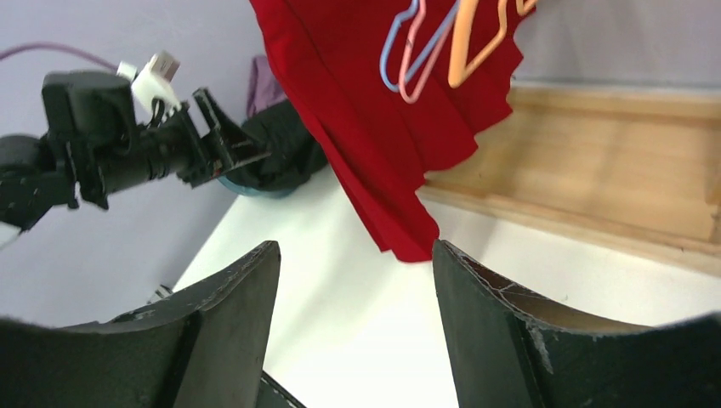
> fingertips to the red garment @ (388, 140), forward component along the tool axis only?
278 millimetres
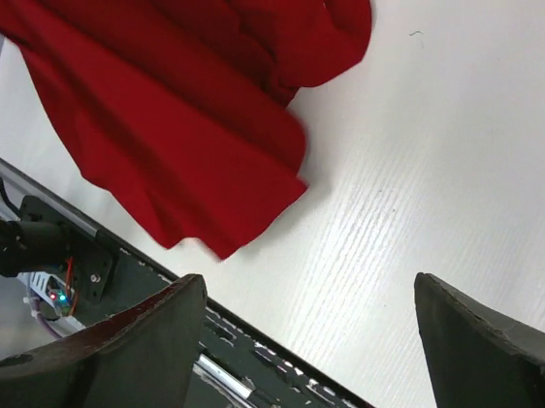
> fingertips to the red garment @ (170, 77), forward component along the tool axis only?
258 millimetres
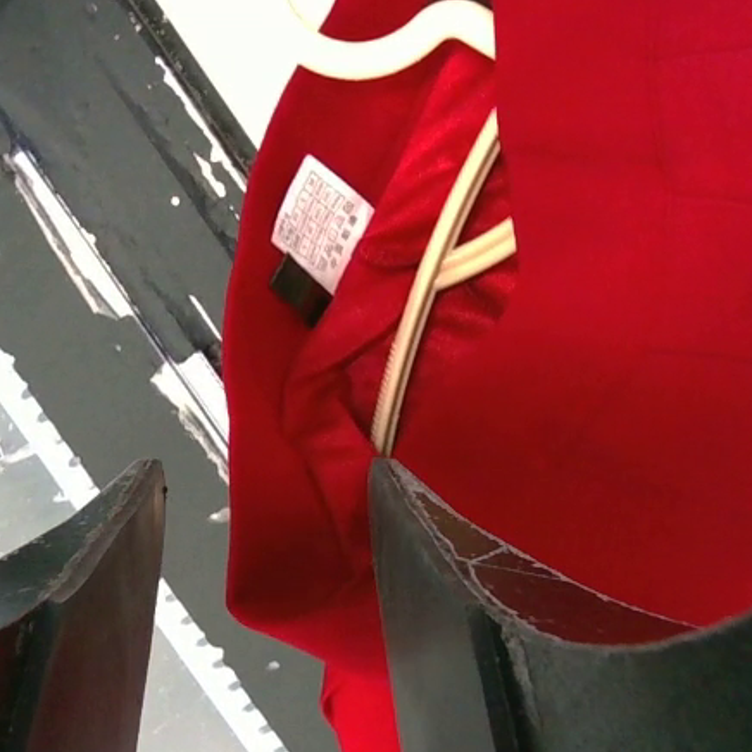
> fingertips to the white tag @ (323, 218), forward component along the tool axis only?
104 millimetres
